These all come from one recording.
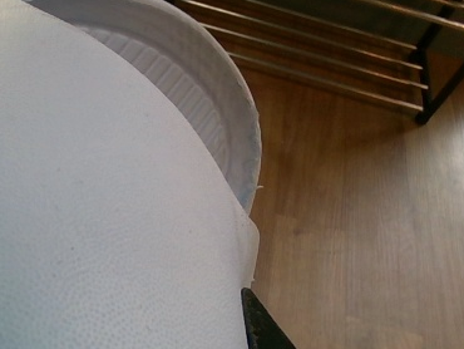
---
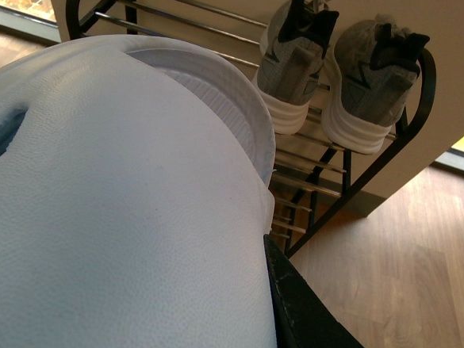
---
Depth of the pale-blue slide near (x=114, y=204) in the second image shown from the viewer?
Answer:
64 mm
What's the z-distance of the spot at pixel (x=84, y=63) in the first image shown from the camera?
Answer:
83 mm
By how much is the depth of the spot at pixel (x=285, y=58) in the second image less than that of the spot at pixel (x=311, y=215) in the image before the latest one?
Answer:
346 mm
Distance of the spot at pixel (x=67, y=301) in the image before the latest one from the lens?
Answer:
58 mm
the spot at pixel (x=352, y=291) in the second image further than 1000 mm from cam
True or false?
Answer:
false
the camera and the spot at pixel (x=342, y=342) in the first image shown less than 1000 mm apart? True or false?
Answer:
true
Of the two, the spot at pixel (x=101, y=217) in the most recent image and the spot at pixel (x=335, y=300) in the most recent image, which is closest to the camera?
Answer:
the spot at pixel (x=101, y=217) in the most recent image
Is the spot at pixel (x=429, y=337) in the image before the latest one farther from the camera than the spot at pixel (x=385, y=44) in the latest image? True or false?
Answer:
true
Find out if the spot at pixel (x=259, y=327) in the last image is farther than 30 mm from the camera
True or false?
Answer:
true
